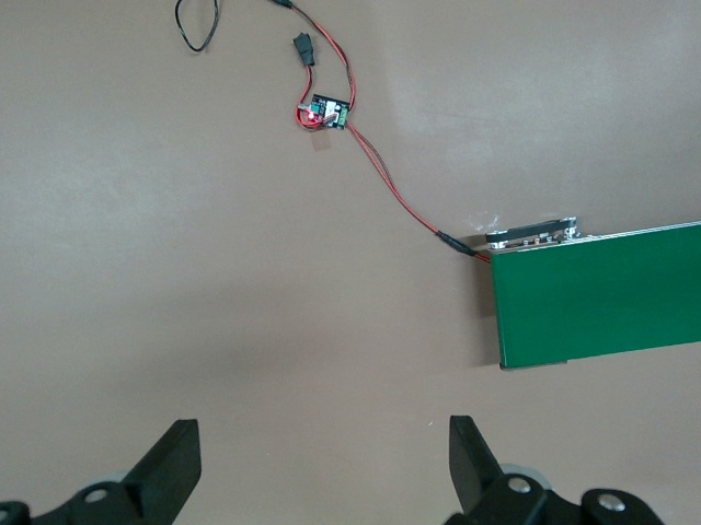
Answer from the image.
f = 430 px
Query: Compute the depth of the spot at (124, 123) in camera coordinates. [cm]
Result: roughly 56.6 cm
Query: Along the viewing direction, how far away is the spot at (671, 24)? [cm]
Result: roughly 53.2 cm
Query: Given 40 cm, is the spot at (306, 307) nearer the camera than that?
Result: no
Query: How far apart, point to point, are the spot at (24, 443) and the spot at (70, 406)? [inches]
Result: roughly 3.9 in
